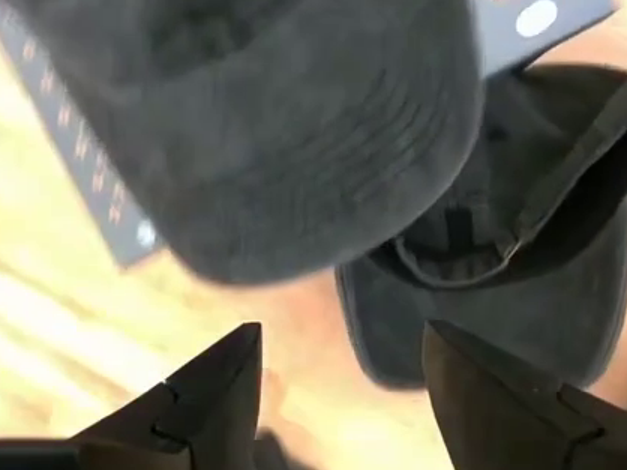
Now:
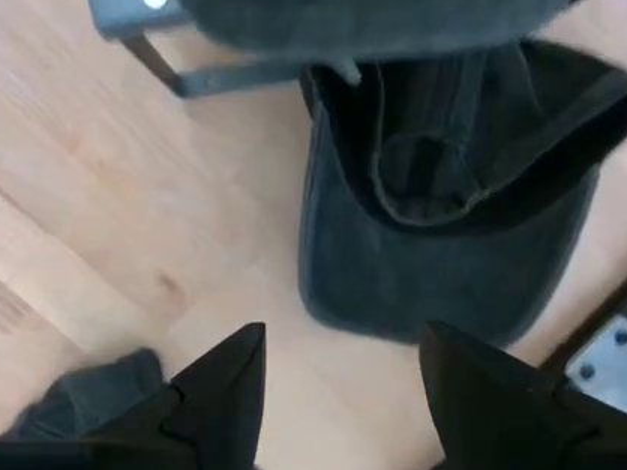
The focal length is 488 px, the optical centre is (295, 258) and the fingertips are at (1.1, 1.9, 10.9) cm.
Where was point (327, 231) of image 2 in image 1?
[378, 319]
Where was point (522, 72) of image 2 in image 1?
[525, 113]
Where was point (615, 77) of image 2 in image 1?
[623, 97]
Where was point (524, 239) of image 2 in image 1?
[578, 274]
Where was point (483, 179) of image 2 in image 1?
[515, 230]
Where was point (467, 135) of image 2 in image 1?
[485, 195]
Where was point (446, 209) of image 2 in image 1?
[487, 264]
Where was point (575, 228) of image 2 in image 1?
[626, 255]
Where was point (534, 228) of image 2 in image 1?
[584, 263]
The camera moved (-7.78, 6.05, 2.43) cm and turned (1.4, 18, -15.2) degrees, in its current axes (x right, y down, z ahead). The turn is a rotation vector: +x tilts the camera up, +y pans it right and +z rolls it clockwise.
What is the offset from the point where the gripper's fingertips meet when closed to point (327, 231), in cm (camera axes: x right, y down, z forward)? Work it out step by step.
Match in image 1: (378, 319)
Lens distortion: small
Corrected for the turn = (378, 319) rotated by (-1.4, -18, 15.2) degrees = (205, 331)
Shift in x = 205 - 327 = -122 px
Pixels from centre = 205 - 295 = -90 px
Depth = (focal length * move right - pixels from centre * move ahead) / shift = (488 * (-7.78) - (-90) * 2.43) / (-122) = (-3796.64 - (-218.7)) / (-122) = -3577.94 / (-122) = 29.3 cm
Right of the camera = (x - centre x) * depth / focal length = (327 - 295) * 29.3 / 488 = 1.9 cm
Down from the camera = (y - centre y) * depth / focal length = (231 - 258) * 29.3 / 488 = -1.6 cm
Offset = (right, down, depth) - fingertips = (1.9, -1.6, 29.3) - (1.1, 1.9, 10.9) = (0.8, -3.5, 18.4) cm
Between the fingers? no
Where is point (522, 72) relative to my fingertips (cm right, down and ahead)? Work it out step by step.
Match in image 1: (525, 113)
Lens distortion: small
Corrected for the turn = (525, 113) rotated by (-1.4, -18, 15.2) degrees = (382, 179)
Shift in x = 382 - 522 = -140 px
Pixels from centre = 382 - 295 = 87 px
Depth = (focal length * move right - pixels from centre * move ahead) / shift = (488 * (-7.78) - 87 * 2.43) / (-140) = (-3796.64 - 211.41) / (-140) = -4008.05 / (-140) = 28.6 cm
Right of the camera = (x - centre x) * depth / focal length = (522 - 295) * 28.6 / 488 = 13.3 cm
Down from the camera = (y - centre y) * depth / focal length = (72 - 258) * 28.6 / 488 = -10.9 cm
Offset = (right, down, depth) - fingertips = (13.3, -10.9, 28.6) - (1.1, 1.9, 10.9) = (12.2, -12.8, 17.7) cm
Between the fingers? no
